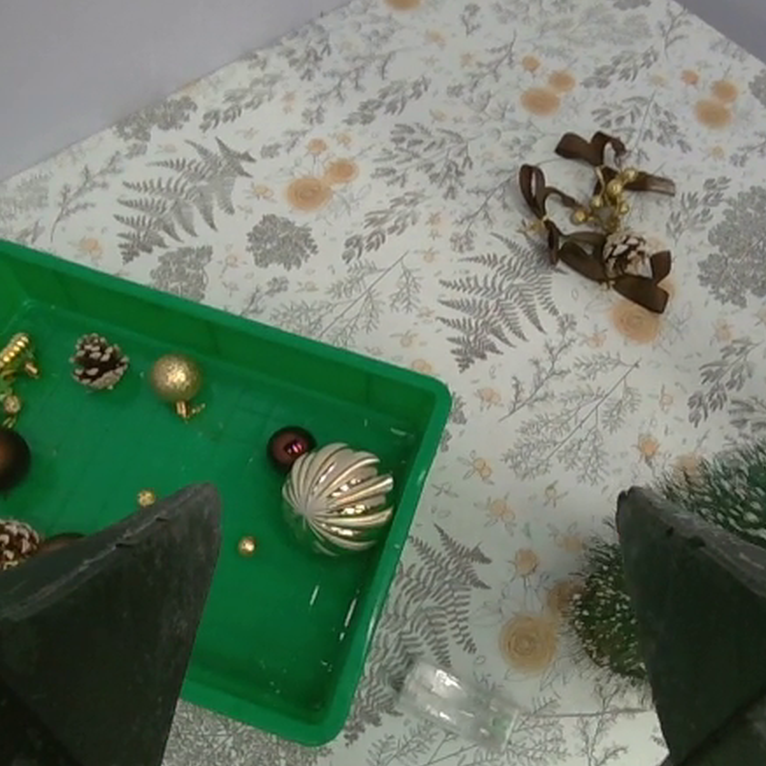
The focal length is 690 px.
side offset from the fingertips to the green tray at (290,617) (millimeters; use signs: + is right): -90
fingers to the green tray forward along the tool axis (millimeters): 112
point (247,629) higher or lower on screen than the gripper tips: lower
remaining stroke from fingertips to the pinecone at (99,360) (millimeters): 269
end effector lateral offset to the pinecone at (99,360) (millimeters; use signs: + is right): -239
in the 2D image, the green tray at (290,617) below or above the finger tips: below
